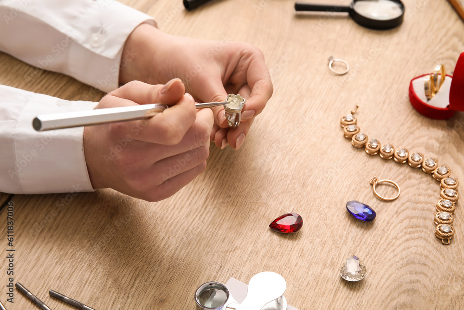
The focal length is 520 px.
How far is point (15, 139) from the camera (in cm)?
40.6
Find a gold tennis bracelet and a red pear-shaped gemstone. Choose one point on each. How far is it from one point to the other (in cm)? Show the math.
Gold tennis bracelet: pixel (413, 162), depth ≈ 45.4 cm
Red pear-shaped gemstone: pixel (287, 223), depth ≈ 40.8 cm
Gap across the image ≈ 12.4 cm
Depth gap = 45.4 − 40.8 = 4.6 cm
Straight-line distance = √(gap across the image² + depth gap²) = √(12.4² + 4.6²) = 13.2 cm
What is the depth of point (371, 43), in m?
0.567
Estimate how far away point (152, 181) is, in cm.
39.1
